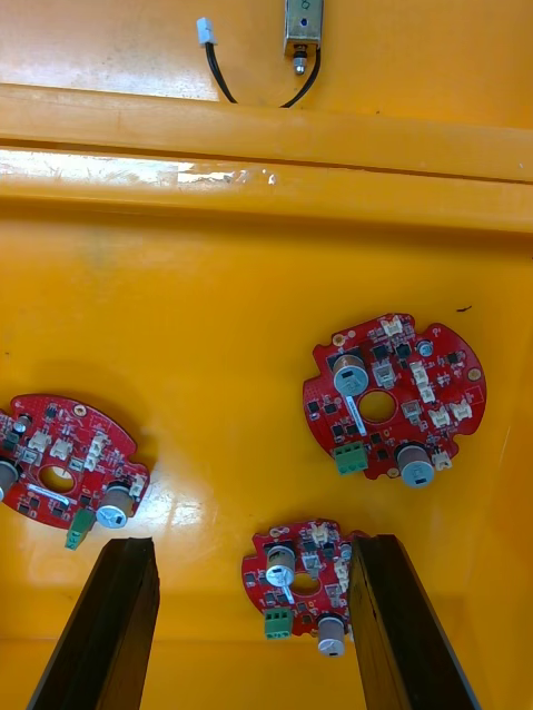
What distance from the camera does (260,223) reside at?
0.667 ft

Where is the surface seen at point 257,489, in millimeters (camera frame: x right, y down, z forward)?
(-5, 77, 252)

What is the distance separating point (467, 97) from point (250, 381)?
0.543 feet

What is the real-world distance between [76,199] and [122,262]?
0.222ft

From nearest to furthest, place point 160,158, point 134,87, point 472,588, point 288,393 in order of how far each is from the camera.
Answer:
point 160,158, point 134,87, point 288,393, point 472,588

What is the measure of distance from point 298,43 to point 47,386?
199mm

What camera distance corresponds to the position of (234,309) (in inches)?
8.53

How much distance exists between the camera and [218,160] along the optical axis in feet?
0.447

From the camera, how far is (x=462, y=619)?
288mm

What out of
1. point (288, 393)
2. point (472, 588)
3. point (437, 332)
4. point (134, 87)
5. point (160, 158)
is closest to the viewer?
point (160, 158)

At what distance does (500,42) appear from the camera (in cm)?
18.5

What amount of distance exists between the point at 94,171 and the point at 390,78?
136mm

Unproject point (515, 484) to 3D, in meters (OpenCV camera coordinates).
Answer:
(0.138, 0.072, 0.244)

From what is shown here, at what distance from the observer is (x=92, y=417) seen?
220 millimetres

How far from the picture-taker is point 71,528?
0.776 feet

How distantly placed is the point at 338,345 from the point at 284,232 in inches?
2.42

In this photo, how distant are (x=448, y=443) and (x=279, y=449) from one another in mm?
90

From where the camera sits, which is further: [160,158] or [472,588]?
[472,588]

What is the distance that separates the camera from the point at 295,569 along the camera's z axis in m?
0.261

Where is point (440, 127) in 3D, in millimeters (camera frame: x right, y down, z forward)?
(55, -72, 136)

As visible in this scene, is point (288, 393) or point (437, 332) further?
point (288, 393)

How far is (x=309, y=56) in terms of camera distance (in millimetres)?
182

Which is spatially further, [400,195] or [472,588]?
[472,588]
